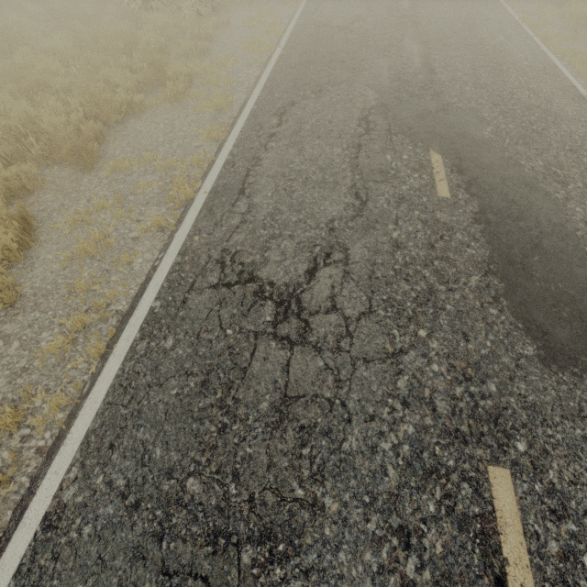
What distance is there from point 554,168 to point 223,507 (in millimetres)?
6567

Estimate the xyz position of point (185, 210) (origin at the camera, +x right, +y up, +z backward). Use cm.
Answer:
(-164, 126, -445)

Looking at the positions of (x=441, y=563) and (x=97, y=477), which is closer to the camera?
(x=441, y=563)

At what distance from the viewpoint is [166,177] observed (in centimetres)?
511

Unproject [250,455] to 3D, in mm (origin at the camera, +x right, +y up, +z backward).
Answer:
(-362, -1372, -2488)

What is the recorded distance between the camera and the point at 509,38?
845 centimetres

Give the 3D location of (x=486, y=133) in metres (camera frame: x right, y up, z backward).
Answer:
(3.53, 2.92, -5.36)

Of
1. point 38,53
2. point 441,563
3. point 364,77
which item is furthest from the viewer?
point 38,53

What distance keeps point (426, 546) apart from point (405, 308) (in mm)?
2030

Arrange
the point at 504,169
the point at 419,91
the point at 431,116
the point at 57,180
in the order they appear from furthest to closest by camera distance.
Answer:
the point at 419,91 → the point at 431,116 → the point at 57,180 → the point at 504,169

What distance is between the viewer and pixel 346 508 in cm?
226

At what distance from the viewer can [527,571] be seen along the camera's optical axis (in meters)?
2.04

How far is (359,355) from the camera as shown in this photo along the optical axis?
296 cm

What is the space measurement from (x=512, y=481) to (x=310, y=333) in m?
2.05

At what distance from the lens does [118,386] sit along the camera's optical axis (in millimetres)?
2896

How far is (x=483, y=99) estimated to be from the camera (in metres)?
6.13

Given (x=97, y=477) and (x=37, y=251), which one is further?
(x=37, y=251)

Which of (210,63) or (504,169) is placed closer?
(504,169)

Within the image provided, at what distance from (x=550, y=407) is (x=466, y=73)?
7671 mm

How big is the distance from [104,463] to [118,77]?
8166 mm

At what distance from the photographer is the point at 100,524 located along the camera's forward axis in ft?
7.45

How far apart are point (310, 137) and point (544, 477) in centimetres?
556

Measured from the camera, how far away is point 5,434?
2814 millimetres
